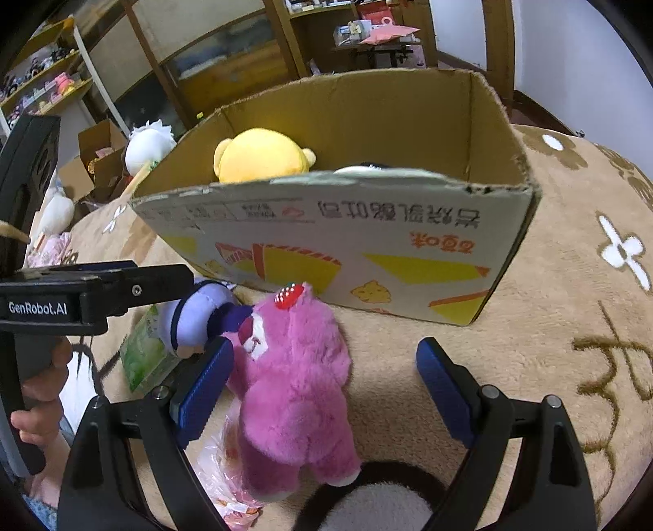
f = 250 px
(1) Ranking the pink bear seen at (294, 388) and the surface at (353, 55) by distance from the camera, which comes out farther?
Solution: surface at (353, 55)
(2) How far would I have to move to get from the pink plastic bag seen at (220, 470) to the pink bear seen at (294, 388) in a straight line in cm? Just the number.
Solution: 8.8
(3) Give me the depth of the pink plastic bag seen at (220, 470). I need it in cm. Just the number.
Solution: 10.8
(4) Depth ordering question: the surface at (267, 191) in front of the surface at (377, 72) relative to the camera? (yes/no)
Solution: Yes.
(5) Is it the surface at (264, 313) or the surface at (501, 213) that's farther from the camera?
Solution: surface at (264, 313)
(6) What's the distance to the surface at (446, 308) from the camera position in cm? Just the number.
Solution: 12.7
